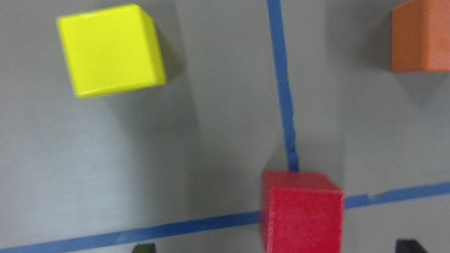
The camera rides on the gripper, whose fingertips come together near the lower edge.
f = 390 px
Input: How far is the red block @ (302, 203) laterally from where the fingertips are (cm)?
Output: right 2.6
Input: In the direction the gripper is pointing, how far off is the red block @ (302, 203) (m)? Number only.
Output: 0.092
